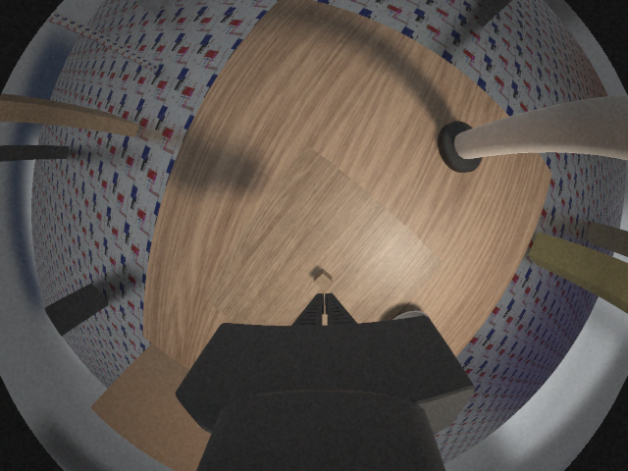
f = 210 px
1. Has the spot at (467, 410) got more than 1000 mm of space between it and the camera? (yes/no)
yes
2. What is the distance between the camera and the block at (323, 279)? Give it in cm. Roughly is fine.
33 cm
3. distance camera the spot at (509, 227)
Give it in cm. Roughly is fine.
31 cm
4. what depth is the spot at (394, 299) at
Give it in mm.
355 mm
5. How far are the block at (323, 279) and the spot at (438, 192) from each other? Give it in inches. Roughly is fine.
9 in
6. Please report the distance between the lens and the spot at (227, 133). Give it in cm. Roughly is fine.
31 cm
